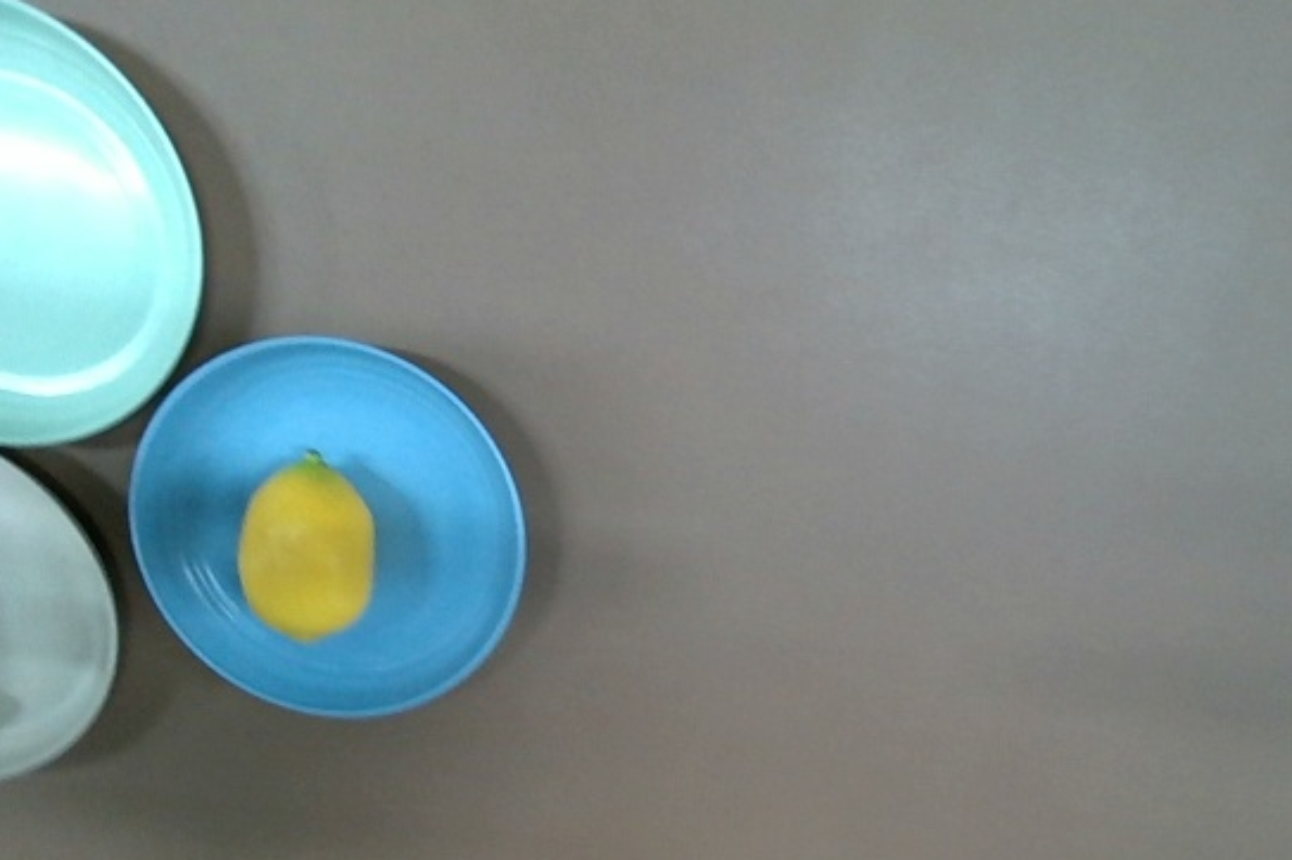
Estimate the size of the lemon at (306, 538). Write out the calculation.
Real span ≈ 9.1 cm
Edge pixels: (306, 452), (306, 640)
Apparent span = 640 − 452 = 188 px
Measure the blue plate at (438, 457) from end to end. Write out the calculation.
Real span ≈ 19.7 cm
Edge pixels: (129, 527), (526, 527)
Apparent span = 526 − 129 = 397 px
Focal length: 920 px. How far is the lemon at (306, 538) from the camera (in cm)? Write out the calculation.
Distance from the camera = focal length × real span / apparent span = 920 × 9.1 / 188 = 44.5 cm
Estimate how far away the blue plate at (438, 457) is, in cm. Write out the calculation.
Distance from the camera = focal length × real span / apparent span = 920 × 19.7 / 397 = 45.7 cm
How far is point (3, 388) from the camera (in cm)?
45.0
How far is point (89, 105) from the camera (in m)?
0.413
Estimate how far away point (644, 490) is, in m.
0.482
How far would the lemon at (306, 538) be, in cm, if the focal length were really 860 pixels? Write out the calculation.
Distance from the camera = focal length × real span / apparent span = 860 × 9.1 / 188 = 41.6 cm
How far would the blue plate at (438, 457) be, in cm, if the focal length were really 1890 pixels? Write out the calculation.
Distance from the camera = focal length × real span / apparent span = 1890 × 19.7 / 397 = 93.8 cm
